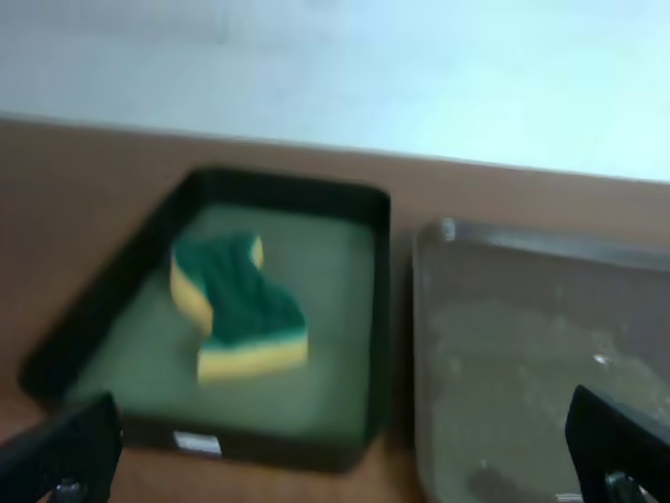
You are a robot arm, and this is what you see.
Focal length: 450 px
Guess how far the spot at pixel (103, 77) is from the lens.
22.2 inches.
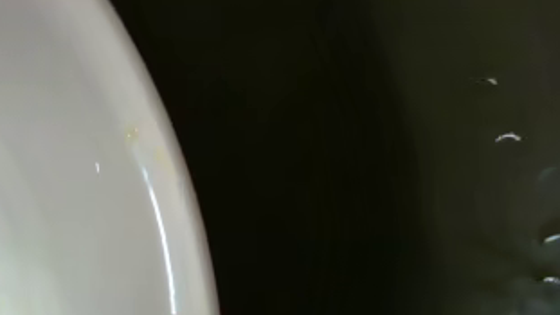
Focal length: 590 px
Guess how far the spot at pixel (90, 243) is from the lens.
4.1 inches.
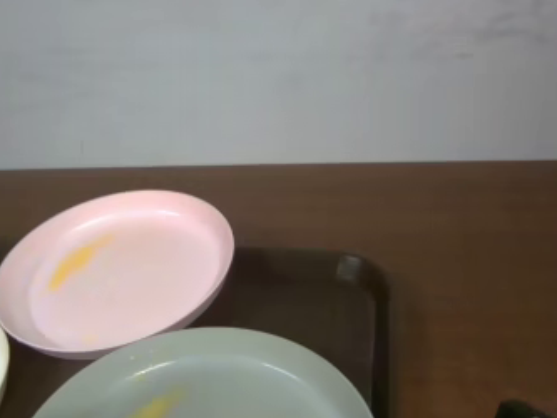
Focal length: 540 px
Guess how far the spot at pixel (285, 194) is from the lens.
22.1 inches.
